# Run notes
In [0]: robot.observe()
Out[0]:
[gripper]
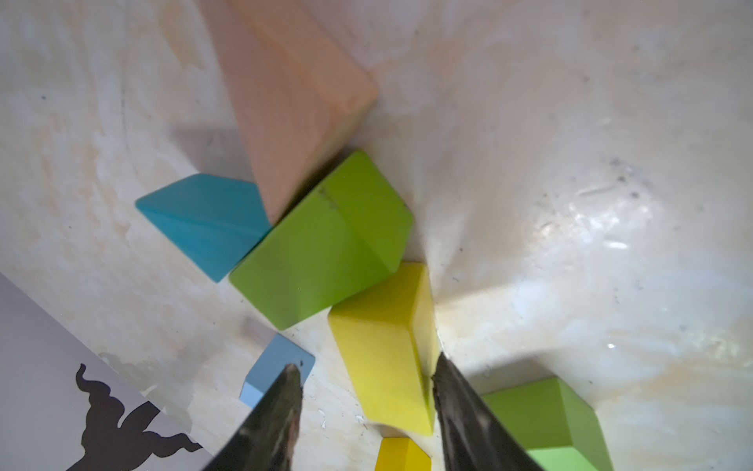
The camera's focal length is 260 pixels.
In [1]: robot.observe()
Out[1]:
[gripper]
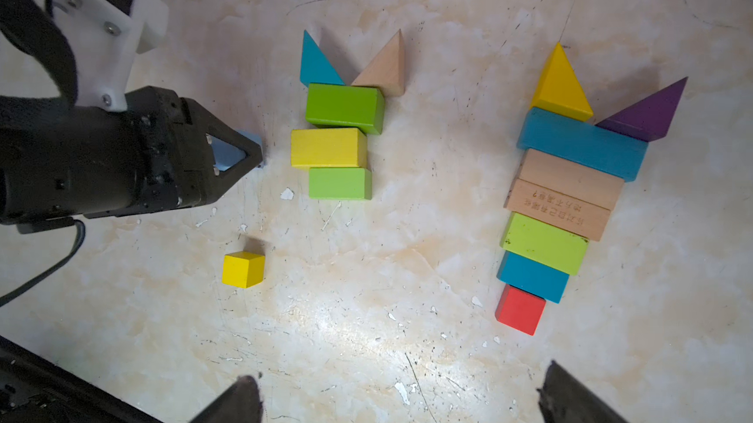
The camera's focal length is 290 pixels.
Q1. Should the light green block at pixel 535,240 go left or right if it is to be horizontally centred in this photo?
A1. left

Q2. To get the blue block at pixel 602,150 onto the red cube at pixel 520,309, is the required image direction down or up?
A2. down

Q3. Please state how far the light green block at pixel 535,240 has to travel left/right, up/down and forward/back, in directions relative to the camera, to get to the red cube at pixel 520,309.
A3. 1.0 centimeters left, 5.3 centimeters down, 0.3 centimeters forward

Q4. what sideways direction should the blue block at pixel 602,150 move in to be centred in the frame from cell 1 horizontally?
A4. left

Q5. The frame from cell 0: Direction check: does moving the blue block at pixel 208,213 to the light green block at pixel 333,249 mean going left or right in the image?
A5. right

